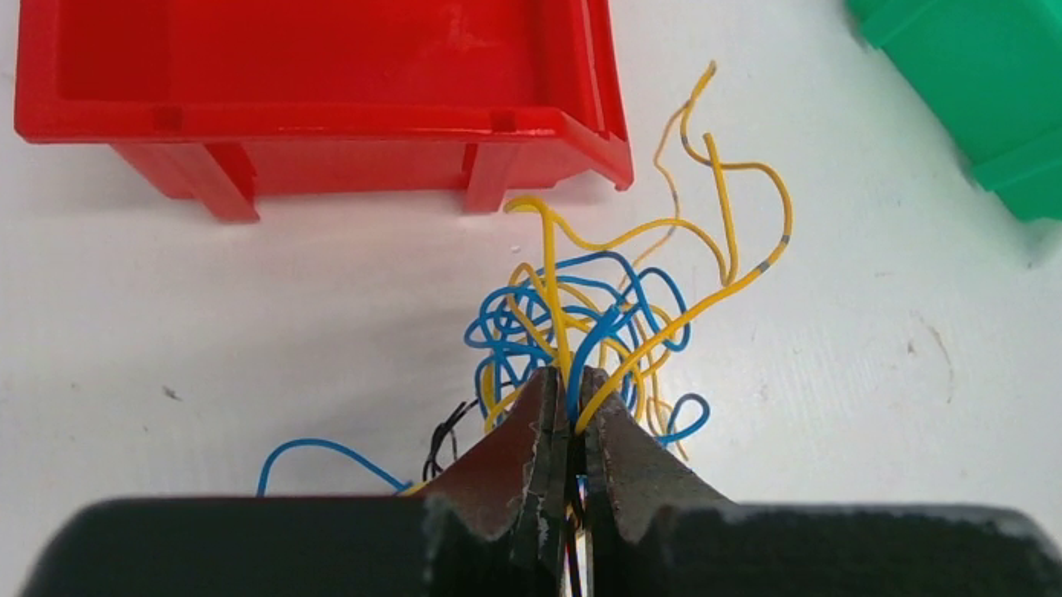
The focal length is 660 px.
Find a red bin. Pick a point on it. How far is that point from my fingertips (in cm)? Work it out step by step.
Where the fingertips would meet: at (579, 390), depth ≈ 14.9 cm
Red bin: at (281, 60), depth ≈ 26.0 cm
Ahead = object depth − fingertip depth = 26.0 − 14.9 = 11.1 cm
Right of the fingertips ≈ -11.9 cm
Down from the fingertips ≈ -11.7 cm
Straight-line distance = √(ahead² + right² + down²) = √(11.1² + (-11.9)² + (-11.7)²) = 20.0 cm
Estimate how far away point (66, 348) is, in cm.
22.8
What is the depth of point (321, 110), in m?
0.182
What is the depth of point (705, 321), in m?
0.284
